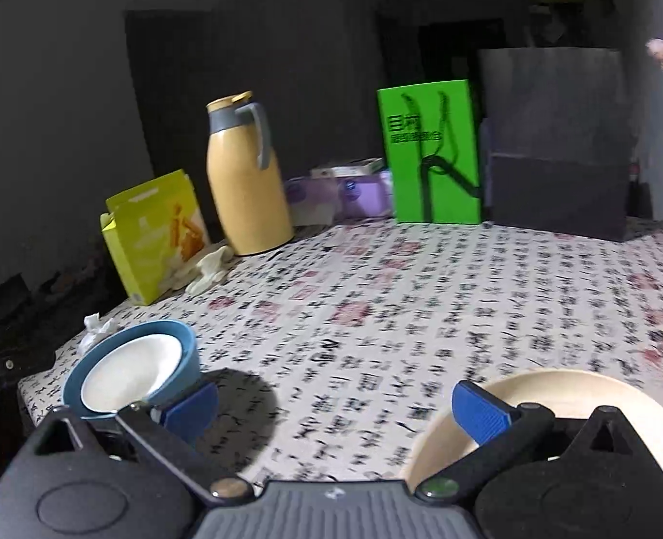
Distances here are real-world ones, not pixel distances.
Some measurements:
Straight-line distance, the spot at pixel <163, 281> to the spot at pixel <412, 20>: 4.21 m.
The camera sees the spot at pixel <412, 20> at a depth of 3.38 m.
The spot at pixel <70, 315> and the spot at pixel <60, 277> are 0.32 m apart.
Going straight from the spot at pixel <531, 326> to the spot at pixel <345, 471> covers 0.25 m.
